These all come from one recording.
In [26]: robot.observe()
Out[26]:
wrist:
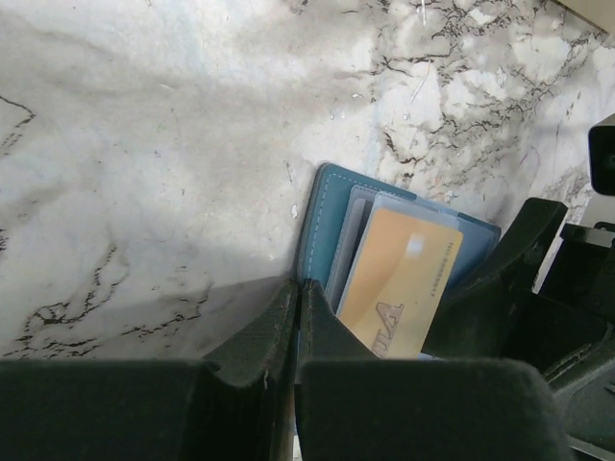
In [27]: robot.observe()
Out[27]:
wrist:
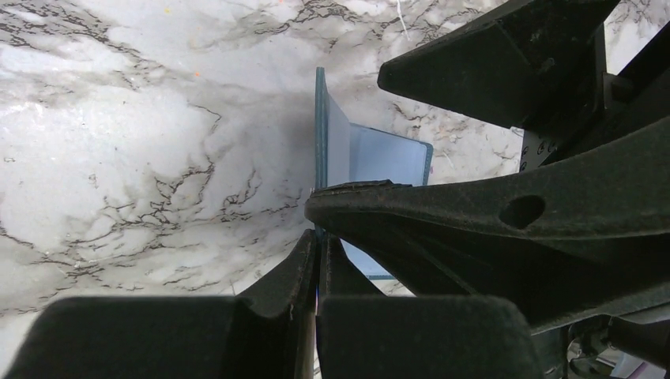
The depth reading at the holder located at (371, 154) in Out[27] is 23.3 cm.
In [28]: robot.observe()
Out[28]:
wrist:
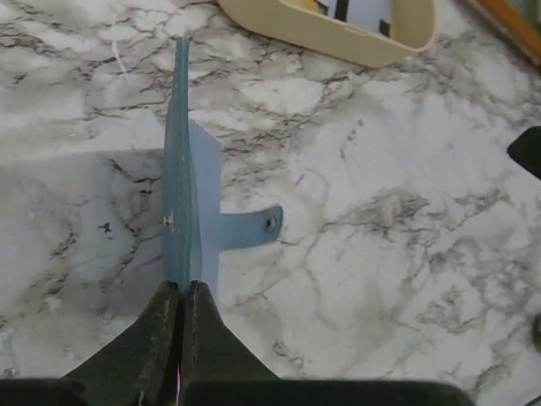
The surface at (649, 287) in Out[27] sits 6.3 cm from the camera.
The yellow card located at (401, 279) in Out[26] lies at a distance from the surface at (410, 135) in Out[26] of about 6.1 cm.
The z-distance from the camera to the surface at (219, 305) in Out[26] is 13.5 cm.
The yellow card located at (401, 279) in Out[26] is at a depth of 16.6 cm.
